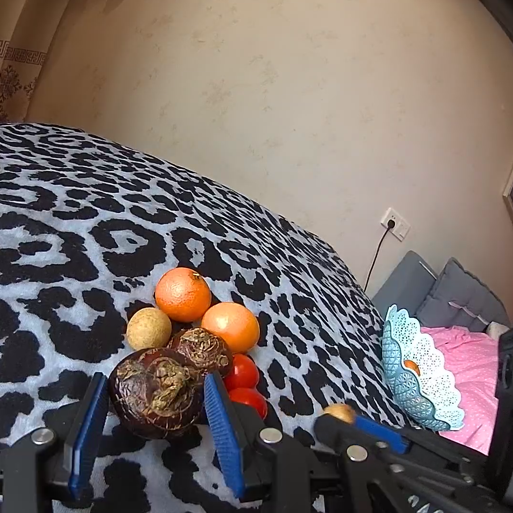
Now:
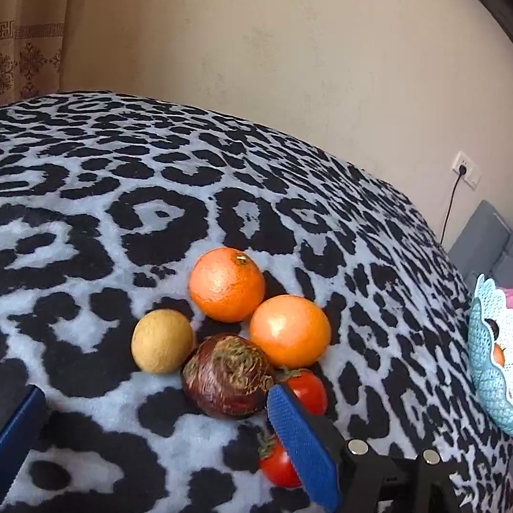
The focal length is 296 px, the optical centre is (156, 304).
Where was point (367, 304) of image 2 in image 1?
[289, 322]
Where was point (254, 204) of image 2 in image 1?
[200, 242]
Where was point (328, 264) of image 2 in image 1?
[257, 291]
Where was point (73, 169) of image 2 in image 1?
[60, 194]
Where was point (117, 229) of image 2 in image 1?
[98, 247]
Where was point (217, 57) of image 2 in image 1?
[176, 110]
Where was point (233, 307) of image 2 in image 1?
[188, 308]
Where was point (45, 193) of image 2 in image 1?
[42, 210]
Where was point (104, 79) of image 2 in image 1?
[68, 114]
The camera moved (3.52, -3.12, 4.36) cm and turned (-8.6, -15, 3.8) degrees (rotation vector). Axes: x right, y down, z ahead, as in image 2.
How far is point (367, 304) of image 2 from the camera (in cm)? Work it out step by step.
Same point in image 1: (289, 322)
Lens distortion: too large to triangulate
Depth ≈ 18.8 cm
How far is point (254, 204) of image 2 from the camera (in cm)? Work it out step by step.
Same point in image 1: (200, 242)
Lens distortion: too large to triangulate
Depth ≈ 22.3 cm
